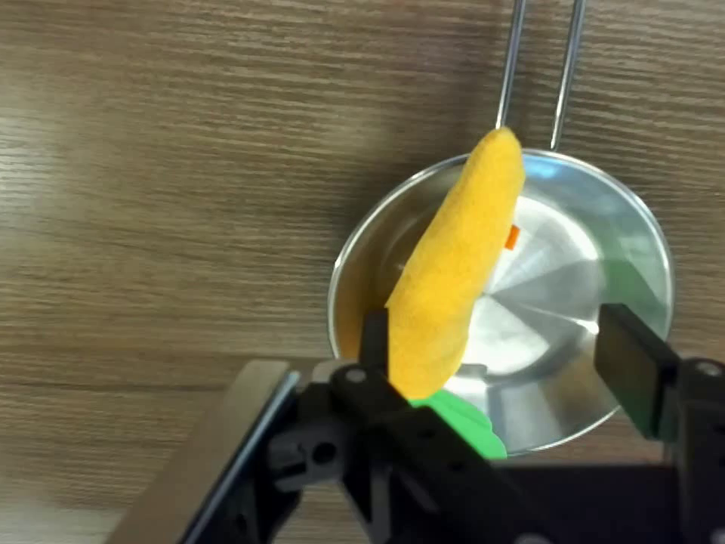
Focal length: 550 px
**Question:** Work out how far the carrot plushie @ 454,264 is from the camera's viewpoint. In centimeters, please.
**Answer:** 17.6

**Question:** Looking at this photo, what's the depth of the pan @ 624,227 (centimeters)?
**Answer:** 19.8

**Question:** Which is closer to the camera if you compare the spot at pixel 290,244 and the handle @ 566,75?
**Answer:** handle @ 566,75

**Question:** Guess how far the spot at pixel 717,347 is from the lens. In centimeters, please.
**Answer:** 23.4

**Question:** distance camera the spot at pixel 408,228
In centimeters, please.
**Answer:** 21.9

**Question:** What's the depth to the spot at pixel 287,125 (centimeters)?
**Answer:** 21.1

